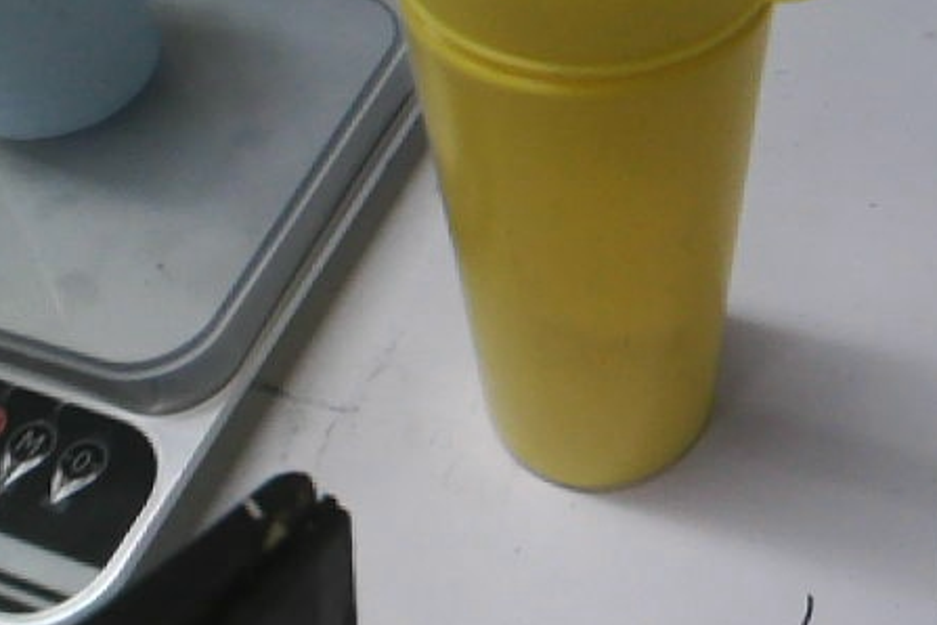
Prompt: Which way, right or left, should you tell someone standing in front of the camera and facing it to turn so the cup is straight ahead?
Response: right

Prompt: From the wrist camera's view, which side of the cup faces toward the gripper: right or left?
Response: right

